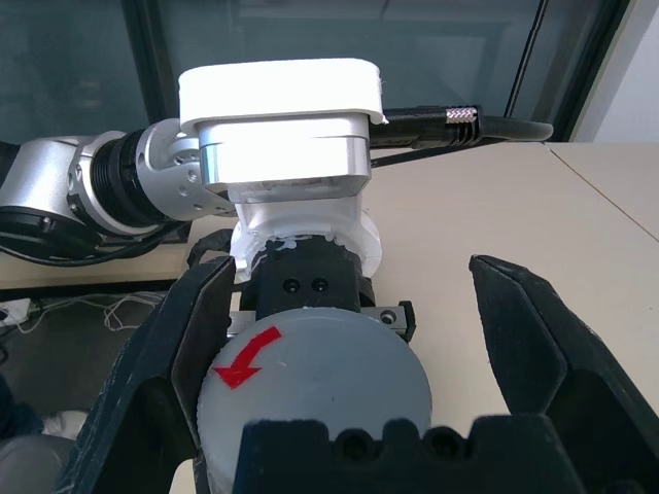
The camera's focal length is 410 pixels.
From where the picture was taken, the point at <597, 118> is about 131.3 centimetres away.
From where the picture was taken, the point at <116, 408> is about 6.8 centimetres away.
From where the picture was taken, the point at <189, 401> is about 8.3 centimetres away.
